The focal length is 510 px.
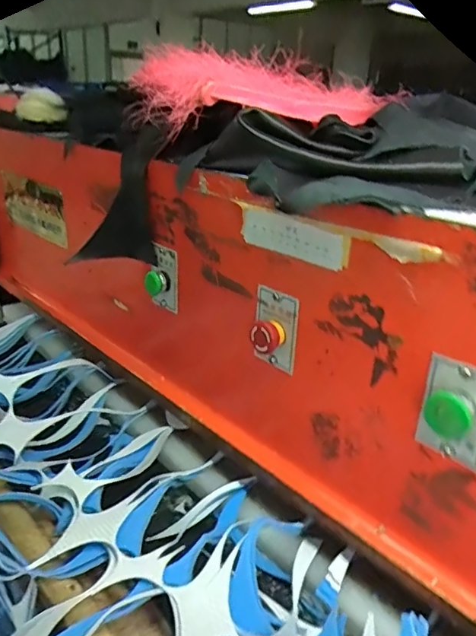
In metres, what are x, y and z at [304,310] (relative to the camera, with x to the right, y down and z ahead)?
(0.070, -0.008, 0.544)

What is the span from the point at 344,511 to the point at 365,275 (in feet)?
0.862

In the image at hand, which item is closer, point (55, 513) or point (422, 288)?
point (422, 288)

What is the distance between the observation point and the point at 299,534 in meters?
0.603

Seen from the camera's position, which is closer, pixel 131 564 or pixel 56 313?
pixel 131 564

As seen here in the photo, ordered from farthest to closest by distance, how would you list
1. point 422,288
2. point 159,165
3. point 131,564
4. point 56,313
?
point 56,313 → point 159,165 → point 131,564 → point 422,288

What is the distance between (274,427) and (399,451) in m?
0.249

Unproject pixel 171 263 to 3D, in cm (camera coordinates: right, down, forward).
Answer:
(-9.2, -7.5, 71.3)

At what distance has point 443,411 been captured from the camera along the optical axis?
16.46 inches

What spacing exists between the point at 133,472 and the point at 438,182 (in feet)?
1.611

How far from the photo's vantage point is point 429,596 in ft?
1.584

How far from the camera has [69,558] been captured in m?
0.538

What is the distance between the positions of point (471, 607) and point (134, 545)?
33.6cm

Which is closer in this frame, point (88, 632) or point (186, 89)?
point (88, 632)

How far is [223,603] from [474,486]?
25.3cm

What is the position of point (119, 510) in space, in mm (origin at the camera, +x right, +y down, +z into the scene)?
(-137, 224, 595)

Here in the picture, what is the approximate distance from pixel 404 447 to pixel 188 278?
1.204 ft

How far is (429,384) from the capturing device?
1.463 ft

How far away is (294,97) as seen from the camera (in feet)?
2.215

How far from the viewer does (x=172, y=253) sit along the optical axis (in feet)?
2.306

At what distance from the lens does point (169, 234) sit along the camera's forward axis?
0.693m

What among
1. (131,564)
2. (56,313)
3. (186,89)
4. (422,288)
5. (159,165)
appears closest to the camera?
(422,288)

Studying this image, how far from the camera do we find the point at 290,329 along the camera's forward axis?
22.29 inches
